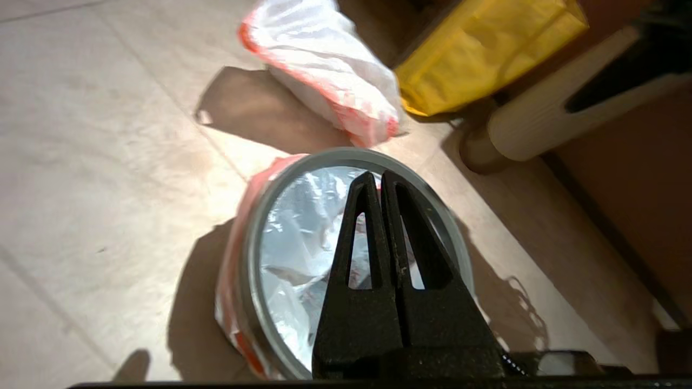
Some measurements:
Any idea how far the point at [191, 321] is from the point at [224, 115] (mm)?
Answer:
About 345 millimetres
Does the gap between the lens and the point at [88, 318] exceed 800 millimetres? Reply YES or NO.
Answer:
NO
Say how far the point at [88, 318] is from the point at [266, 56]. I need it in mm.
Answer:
About 397 millimetres
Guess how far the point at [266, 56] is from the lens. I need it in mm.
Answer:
About 452 millimetres
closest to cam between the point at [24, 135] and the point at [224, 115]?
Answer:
The point at [24, 135]
